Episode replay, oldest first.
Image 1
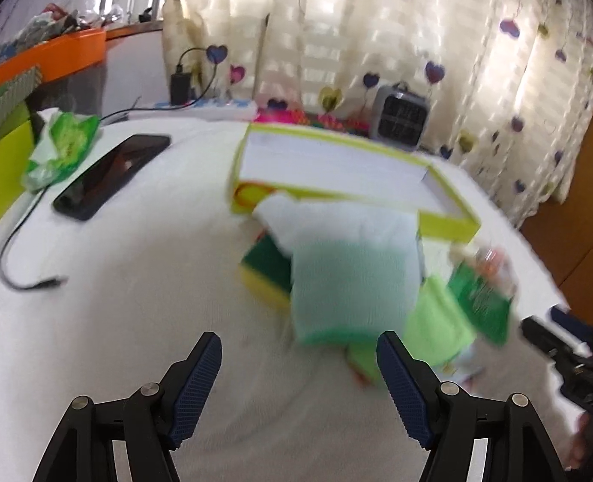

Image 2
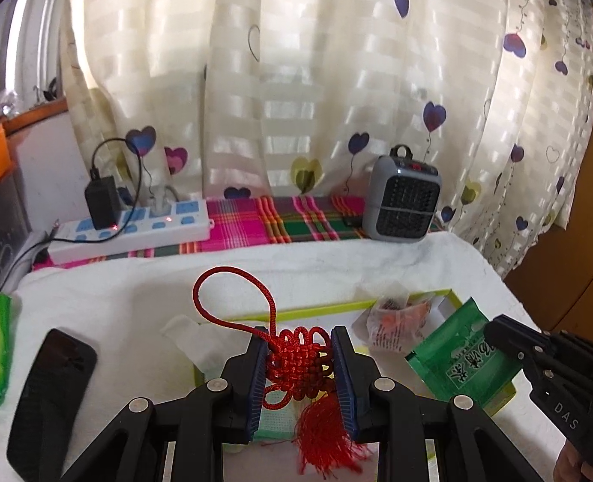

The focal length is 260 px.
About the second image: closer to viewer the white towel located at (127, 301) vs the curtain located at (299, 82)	the white towel
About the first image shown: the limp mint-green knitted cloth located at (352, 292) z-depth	14.4 centimetres
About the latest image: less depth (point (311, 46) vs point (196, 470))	point (196, 470)
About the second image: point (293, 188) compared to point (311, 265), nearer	point (311, 265)
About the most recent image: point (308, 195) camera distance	48.4 centimetres
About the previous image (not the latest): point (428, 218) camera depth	24.7 centimetres
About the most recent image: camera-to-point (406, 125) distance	43.9 centimetres
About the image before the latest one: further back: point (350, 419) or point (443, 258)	point (443, 258)
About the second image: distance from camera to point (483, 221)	72.2 centimetres
